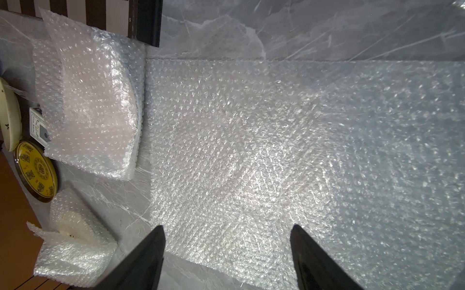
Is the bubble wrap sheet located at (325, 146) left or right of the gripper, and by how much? Maybe 115 mm to the right.
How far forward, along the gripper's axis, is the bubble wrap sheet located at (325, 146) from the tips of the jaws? Something like 110 mm.
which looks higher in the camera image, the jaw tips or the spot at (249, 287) The jaw tips are higher in the camera image.
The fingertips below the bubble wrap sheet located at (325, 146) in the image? Yes.
